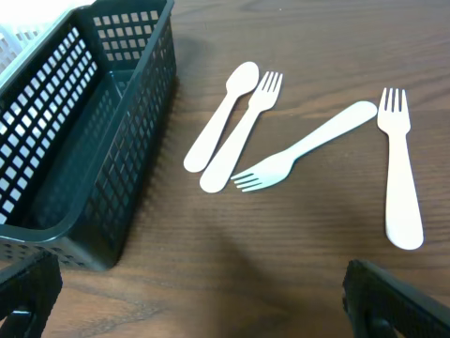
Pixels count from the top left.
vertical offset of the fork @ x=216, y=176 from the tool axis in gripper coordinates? Down by 48 mm.
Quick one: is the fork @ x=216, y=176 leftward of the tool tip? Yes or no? No.
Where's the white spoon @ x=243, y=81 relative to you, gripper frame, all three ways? Right by 48 mm, up by 17 mm, forward by 284 mm.
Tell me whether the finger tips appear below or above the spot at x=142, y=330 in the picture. Above.
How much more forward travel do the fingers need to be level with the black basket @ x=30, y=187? 180 mm.
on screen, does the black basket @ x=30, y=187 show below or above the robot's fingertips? Above.
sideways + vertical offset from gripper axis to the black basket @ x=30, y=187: Left by 161 mm, down by 65 mm.
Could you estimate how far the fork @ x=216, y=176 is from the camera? 269 mm.
